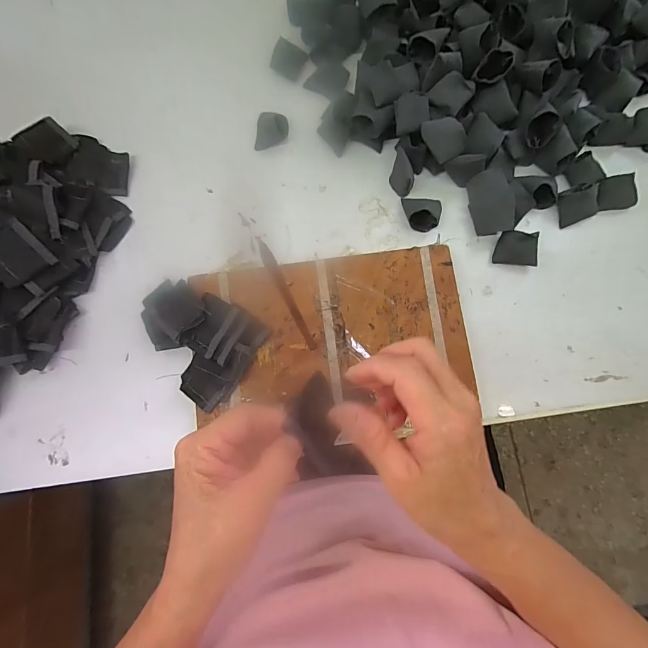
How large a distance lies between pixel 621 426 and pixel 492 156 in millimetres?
1139

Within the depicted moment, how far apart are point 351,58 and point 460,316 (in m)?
0.323

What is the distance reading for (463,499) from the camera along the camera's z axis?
0.178 meters

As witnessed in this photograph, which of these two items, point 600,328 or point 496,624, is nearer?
point 496,624

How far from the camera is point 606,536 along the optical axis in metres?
0.999

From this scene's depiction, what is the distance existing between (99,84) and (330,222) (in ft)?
1.091

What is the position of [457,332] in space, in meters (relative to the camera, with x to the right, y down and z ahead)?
(0.133, 0.008, 0.350)

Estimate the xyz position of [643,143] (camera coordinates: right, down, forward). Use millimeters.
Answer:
(347, -196, 382)

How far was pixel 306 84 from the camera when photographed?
41.9cm

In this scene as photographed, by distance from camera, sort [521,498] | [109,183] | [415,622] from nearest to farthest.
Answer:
[415,622] < [109,183] < [521,498]

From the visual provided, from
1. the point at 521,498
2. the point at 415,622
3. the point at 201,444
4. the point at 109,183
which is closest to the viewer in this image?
the point at 201,444

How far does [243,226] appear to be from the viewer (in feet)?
1.277

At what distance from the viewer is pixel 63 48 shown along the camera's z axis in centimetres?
44.1

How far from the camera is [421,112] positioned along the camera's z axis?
14.12 inches

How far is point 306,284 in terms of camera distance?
1.184 ft

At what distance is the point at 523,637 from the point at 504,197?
353 mm

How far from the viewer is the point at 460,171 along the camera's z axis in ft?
1.240

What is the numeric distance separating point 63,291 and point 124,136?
0.192 meters

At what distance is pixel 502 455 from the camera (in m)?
1.063

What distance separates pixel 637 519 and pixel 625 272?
3.470 ft

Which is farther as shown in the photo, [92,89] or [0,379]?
[92,89]

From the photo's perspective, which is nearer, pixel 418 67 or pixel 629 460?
pixel 418 67

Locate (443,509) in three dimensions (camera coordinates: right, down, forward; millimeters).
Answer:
(62, 97, 183)
